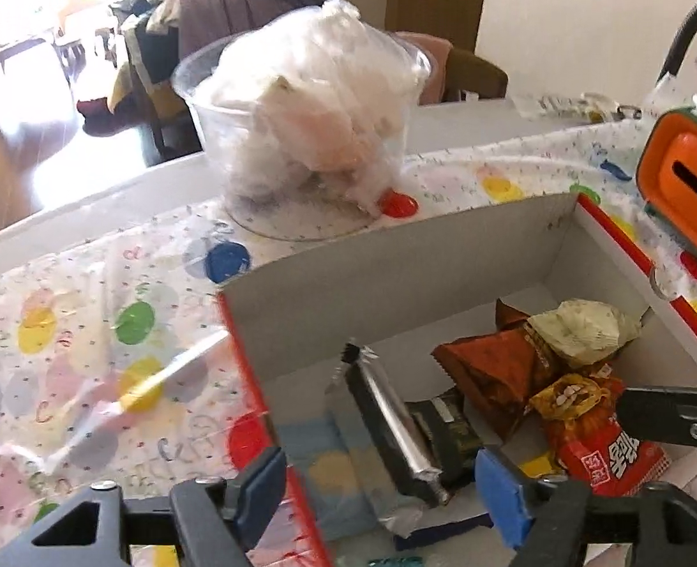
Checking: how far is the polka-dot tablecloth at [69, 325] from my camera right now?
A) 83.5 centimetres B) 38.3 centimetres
B)
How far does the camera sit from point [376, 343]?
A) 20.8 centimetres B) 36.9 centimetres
B)
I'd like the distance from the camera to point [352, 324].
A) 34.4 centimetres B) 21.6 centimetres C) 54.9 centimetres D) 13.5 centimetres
A)
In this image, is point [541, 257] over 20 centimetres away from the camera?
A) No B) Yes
B)
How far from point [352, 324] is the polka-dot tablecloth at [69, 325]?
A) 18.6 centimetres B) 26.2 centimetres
B)
